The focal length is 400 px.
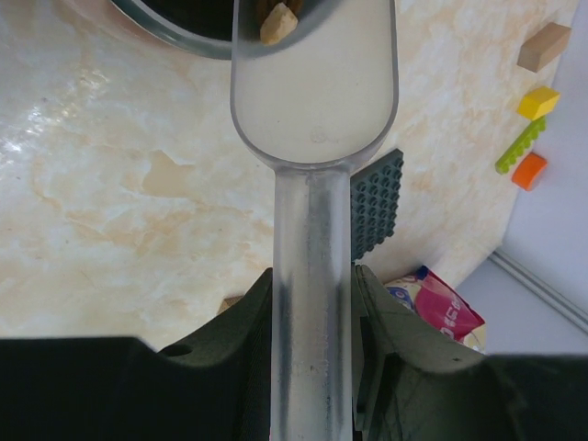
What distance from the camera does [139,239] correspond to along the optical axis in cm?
26.2

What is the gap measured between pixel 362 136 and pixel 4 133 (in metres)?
0.160

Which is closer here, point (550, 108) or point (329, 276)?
point (329, 276)

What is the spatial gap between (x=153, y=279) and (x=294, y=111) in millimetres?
211

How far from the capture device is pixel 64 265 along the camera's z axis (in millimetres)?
241

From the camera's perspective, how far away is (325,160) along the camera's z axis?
0.122 m

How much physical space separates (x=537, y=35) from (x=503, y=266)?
684 millimetres

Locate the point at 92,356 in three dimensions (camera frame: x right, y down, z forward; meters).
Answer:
(-0.017, 0.011, 0.034)

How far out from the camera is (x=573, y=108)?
52.0 centimetres

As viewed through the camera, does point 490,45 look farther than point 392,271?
No

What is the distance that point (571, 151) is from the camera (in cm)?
57.3

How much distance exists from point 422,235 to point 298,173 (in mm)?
480

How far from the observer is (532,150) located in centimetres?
63.7

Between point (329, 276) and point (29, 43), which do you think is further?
point (29, 43)

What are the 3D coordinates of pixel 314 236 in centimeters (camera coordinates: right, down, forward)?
(0.6, 0.5, 11.9)

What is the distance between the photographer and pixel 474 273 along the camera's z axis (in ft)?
3.225

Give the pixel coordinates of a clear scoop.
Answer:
(315, 83)

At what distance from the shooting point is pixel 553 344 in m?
0.867
